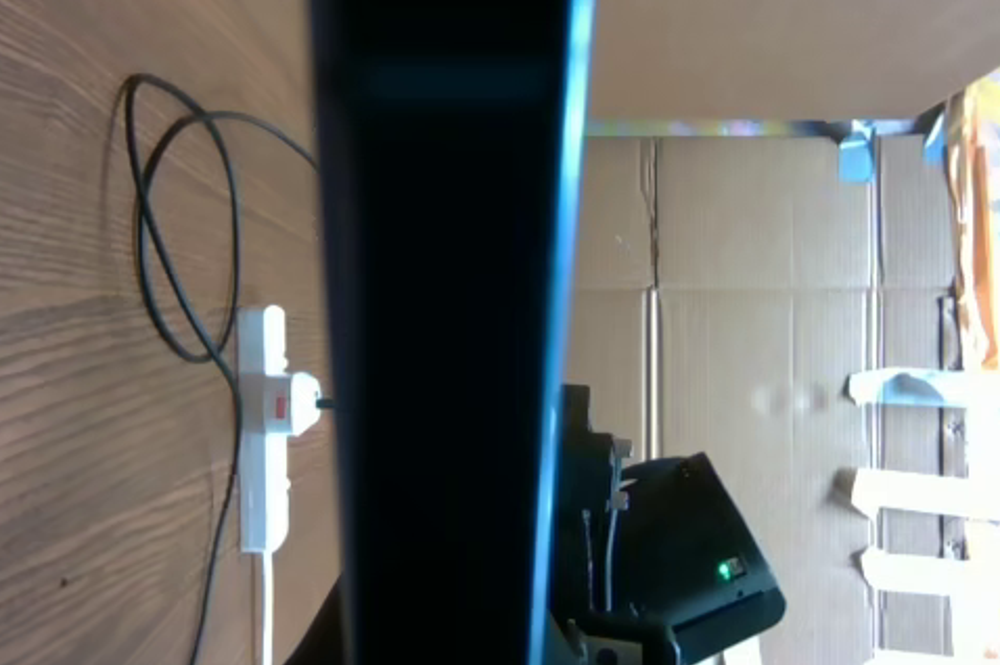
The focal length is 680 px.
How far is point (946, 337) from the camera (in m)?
0.916
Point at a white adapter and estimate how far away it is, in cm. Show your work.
Position in the image: (281, 396)
Edge pixels: (276, 306), (281, 544)
Size in the image = √((281 − 276)² + (544 − 306)²) = 238 px
Real size ≈ 20.6 cm
Depth = focal length × real size / size in the image = 680 × 20.6 / 238 = 58.9 cm
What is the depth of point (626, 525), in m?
0.266
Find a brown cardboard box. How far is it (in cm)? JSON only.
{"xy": [806, 260], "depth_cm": 92.7}
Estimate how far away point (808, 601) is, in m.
0.935
